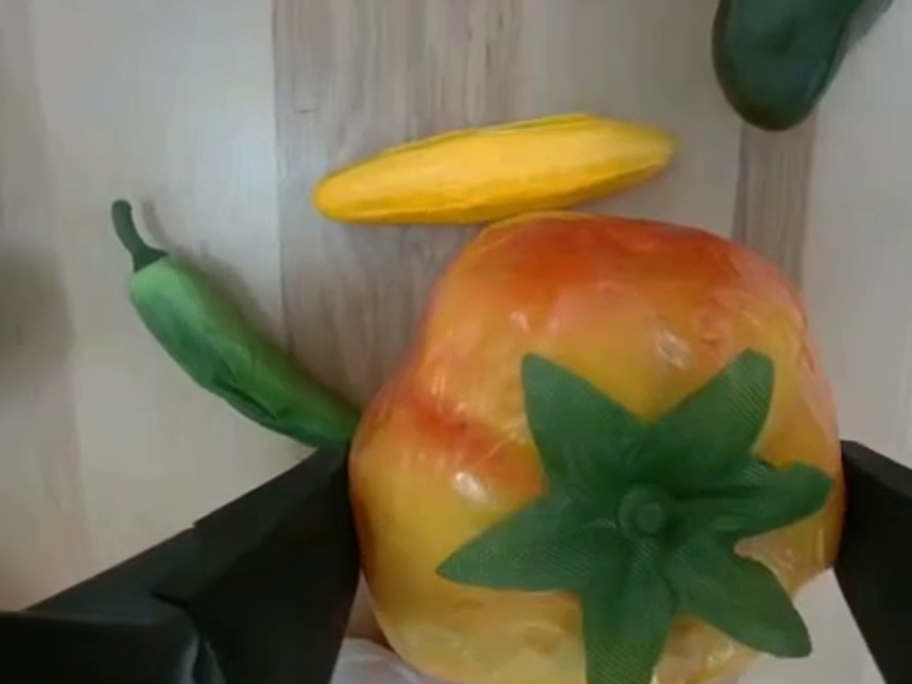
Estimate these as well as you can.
[request] Does the green chili have to move left or right to be centred horizontally in the picture?
[reply] right
[request] In the camera image, which side of the yellow corn cob is the gripper on: left or right?
[reply] right
[request] Against the yellow corn cob, is the green chili down or up in the picture?
[reply] down
